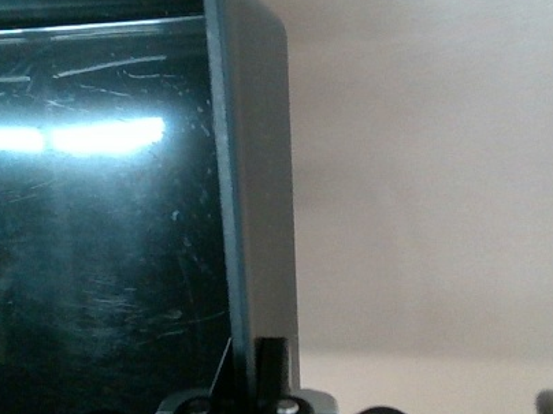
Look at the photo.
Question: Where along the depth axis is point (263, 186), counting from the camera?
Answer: 15.5 centimeters.

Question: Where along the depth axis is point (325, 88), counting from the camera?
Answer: 31.3 centimeters.

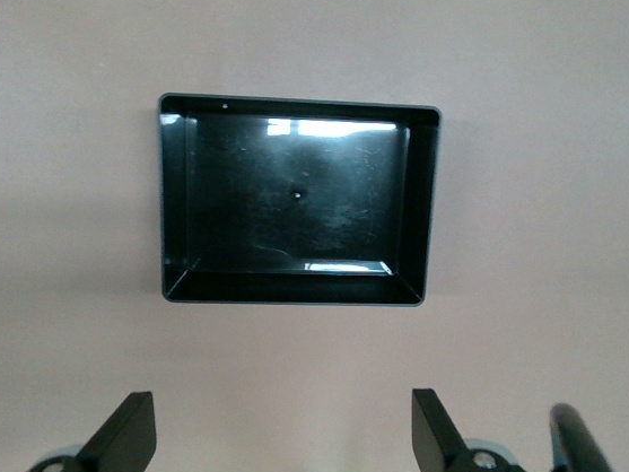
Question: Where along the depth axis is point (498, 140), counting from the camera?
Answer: 61.3 centimeters.

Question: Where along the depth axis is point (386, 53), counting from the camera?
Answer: 58.2 centimeters.

